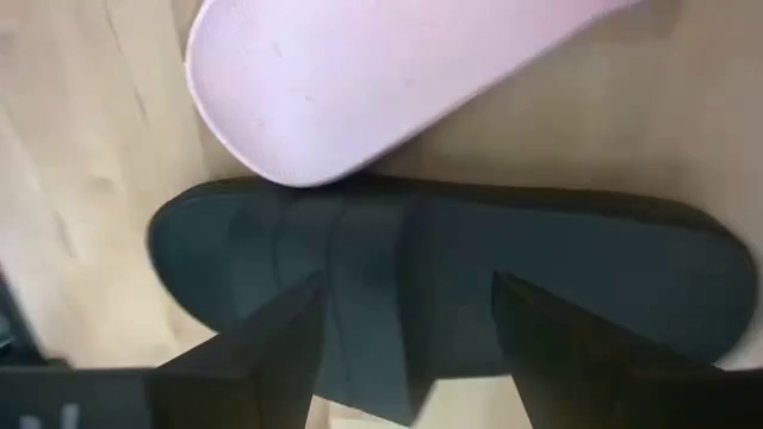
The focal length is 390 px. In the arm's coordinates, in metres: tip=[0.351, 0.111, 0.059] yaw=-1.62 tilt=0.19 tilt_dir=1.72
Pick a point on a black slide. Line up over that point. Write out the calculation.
Black slide: at (453, 274)
Where the gripper would land: (423, 240)
Error right in the picture ≈ 0.011 m
Error up in the picture ≈ -0.016 m
Picture right, in the arm's axes = (cos(yaw), sin(yaw)) = (cos(-1.62), sin(-1.62)) = (-0.049, -0.999)
Picture up, in the arm's axes = (-sin(yaw), cos(yaw)) = (0.999, -0.049)
Move = error right · picture right + error up · picture up = 0.011 · (-0.049, -0.999) + (-0.016) · (0.999, -0.049) = (-0.017, -0.010) m
New position = tip + move = (0.351, 0.111) + (-0.017, -0.010) = (0.334, 0.101) m
Length of the move = √((-0.017)² + (-0.010)²) = 0.01972 m
Lined up already (within 0.02 m)? 0.01972 < 0.02, so yes
